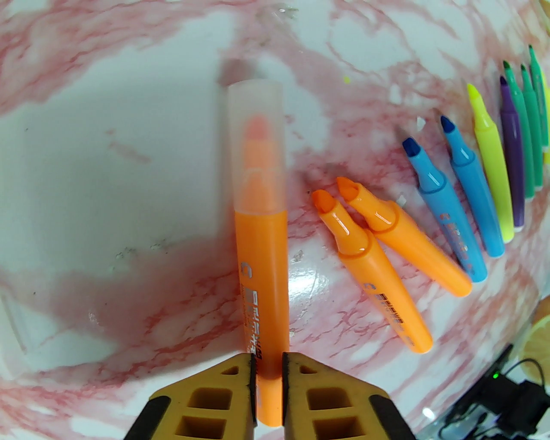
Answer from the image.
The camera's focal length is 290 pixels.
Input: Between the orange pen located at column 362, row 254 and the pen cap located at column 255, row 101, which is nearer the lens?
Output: The pen cap is nearer.
